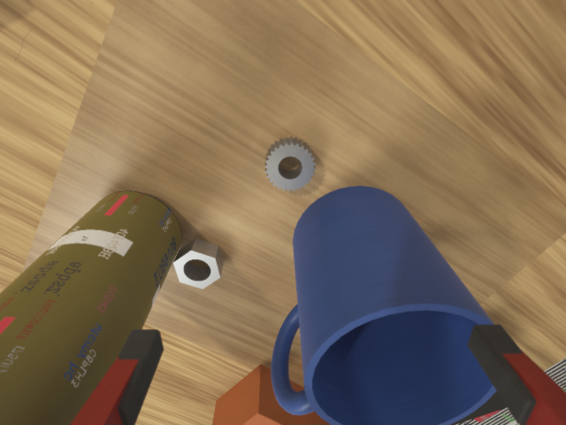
Of the spot at (136, 119) and the can at (81, 306), which is a longer way from the camera? The spot at (136, 119)
What's the distance between the can at (81, 306) and the mug at (390, 354) in inches? 5.7 inches
Range to the mug at (390, 354) in inches? 6.9 inches
Is the nut at (195, 272) or the gear at (293, 175) the nearer one? The gear
